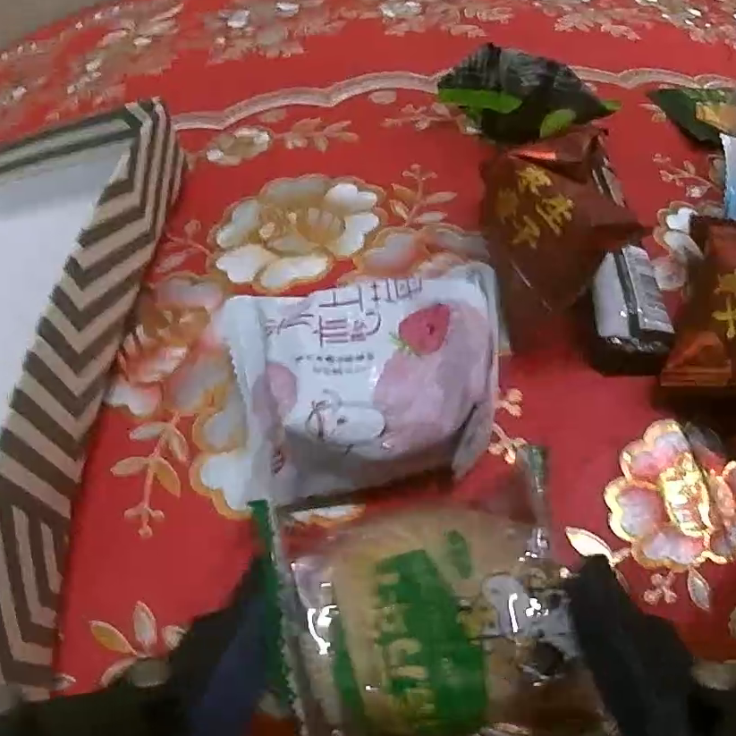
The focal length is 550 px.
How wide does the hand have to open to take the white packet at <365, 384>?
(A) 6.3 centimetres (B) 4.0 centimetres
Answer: (A)
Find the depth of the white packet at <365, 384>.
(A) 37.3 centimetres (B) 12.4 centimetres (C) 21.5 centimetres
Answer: (B)
